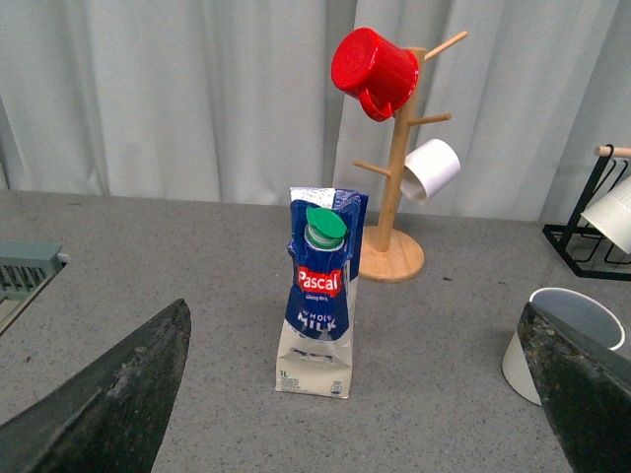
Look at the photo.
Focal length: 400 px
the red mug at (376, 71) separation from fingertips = 347 mm
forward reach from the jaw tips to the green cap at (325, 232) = 180 mm
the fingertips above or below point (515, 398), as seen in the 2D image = Above
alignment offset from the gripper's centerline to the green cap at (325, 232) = Left by 2 mm / down by 73 mm
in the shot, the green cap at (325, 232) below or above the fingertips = Above
